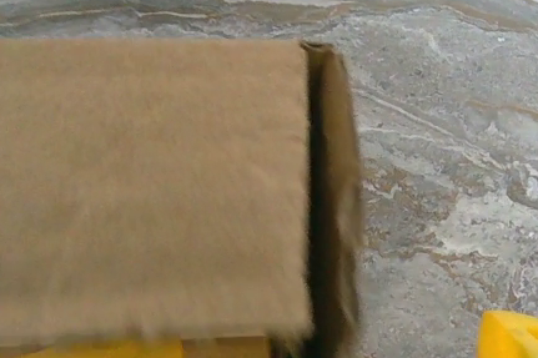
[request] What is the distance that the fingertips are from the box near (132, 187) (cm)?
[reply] The gap is 5.3 centimetres.
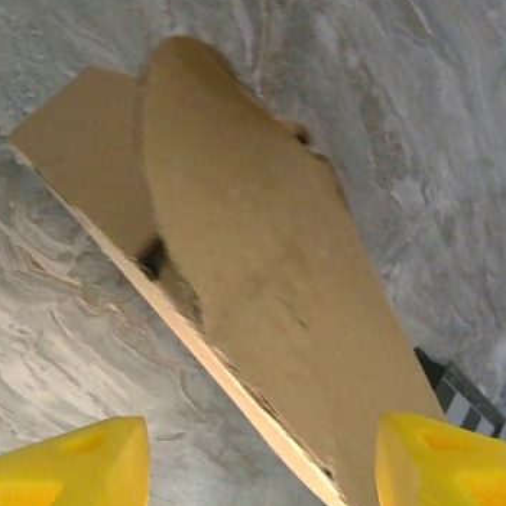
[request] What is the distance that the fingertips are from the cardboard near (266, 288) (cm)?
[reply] The gap is 4.0 centimetres.
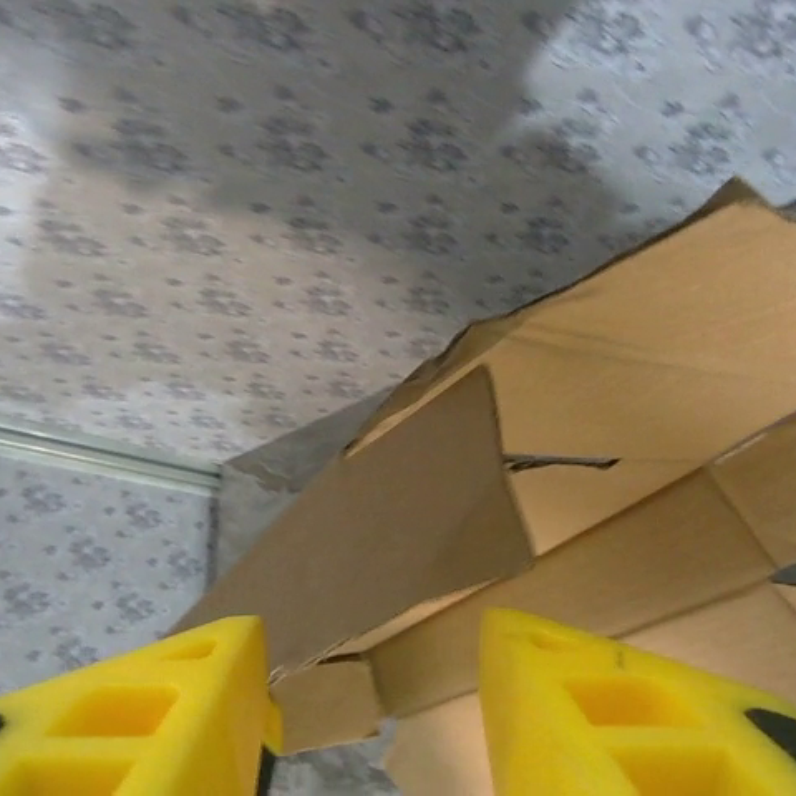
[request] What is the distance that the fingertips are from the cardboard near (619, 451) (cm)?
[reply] The gap is 13.9 centimetres.
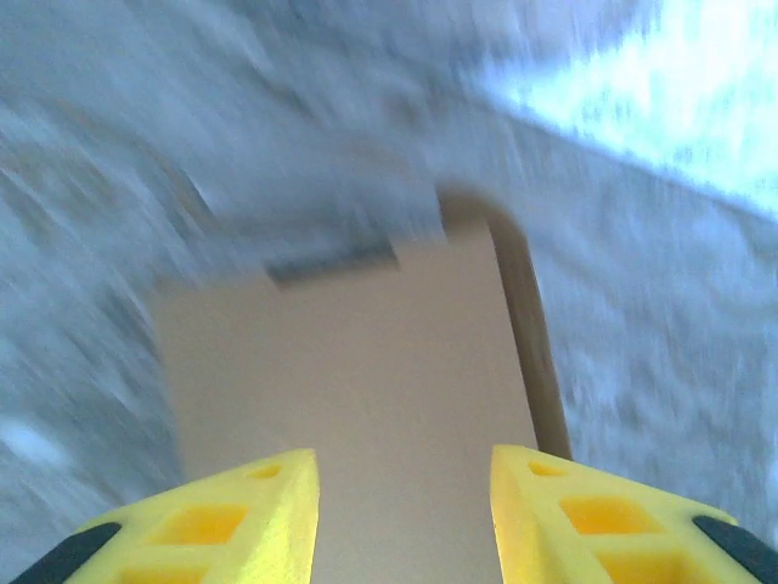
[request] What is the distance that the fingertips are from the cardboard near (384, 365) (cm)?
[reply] The gap is 14.7 centimetres.
